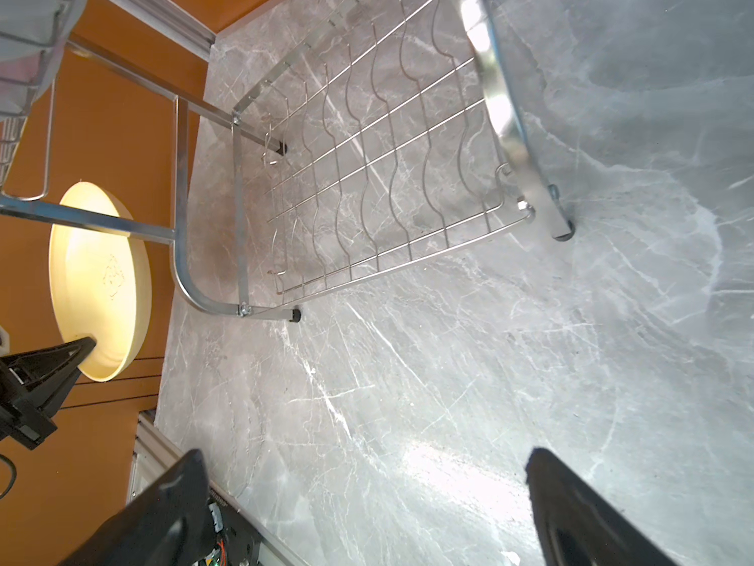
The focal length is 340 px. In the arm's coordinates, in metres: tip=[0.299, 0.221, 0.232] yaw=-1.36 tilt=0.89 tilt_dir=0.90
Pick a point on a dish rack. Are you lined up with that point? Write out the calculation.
Dish rack: pixel (386, 170)
Going straight down, the gripper lands at: (534, 381)
Gap right in the picture ~ -0.134 m
Gap up in the picture ~ 0.202 m
Picture right, in the arm's axes = (cos(yaw), sin(yaw)) = (cos(-1.36), sin(-1.36)) = (0.209, -0.978)
Picture up, in the arm's axes = (-sin(yaw), cos(yaw)) = (0.978, 0.209)
Move = gap right * picture right + gap up * picture up = -0.134 * (0.209, -0.978) + 0.202 * (0.978, 0.209) = (0.170, 0.173) m
Goal = tip + move = (0.299, 0.221) + (0.170, 0.173) = (0.469, 0.394) m
Distance to move = sqrt(0.170**2 + 0.173**2) = 0.243 m
Lined up (within 0.02 m)? 0.243 >= 0.02, so no
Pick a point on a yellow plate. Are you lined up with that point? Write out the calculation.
Yellow plate: pixel (98, 264)
Going straight down, the gripper lands at: (534, 381)
Gap right in the picture ~ -0.419 m
Gap up in the picture ~ 0.111 m
Picture right, in the arm's axes = (cos(yaw), sin(yaw)) = (cos(-1.36), sin(-1.36)) = (0.209, -0.978)
Picture up, in the arm's axes = (-sin(yaw), cos(yaw)) = (0.978, 0.209)
Move = gap right * picture right + gap up * picture up = -0.419 * (0.209, -0.978) + 0.111 * (0.978, 0.209) = (0.021, 0.433) m
Goal = tip + move = (0.299, 0.221) + (0.021, 0.433) = (0.320, 0.654) m
Distance to move = sqrt(0.021**2 + 0.433**2) = 0.434 m
Lined up (within 0.02 m)? 0.434 >= 0.02, so no
